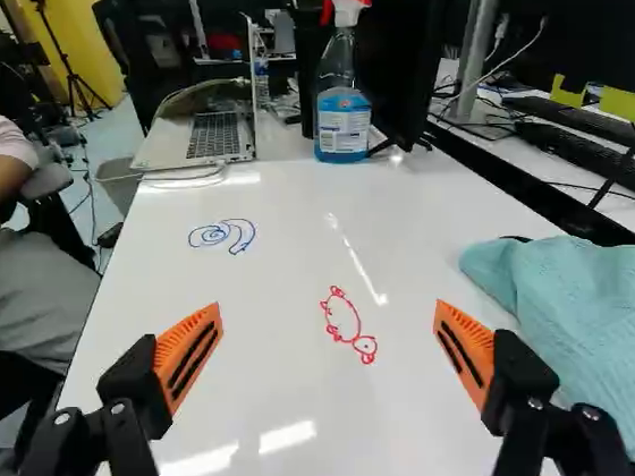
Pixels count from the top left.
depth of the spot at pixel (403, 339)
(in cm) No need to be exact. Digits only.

25

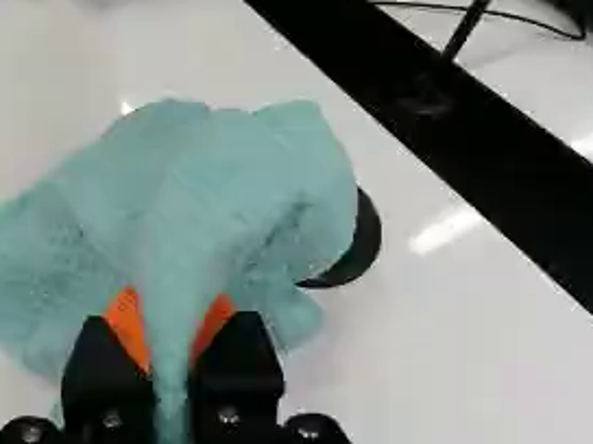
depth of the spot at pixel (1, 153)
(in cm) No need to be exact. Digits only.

30

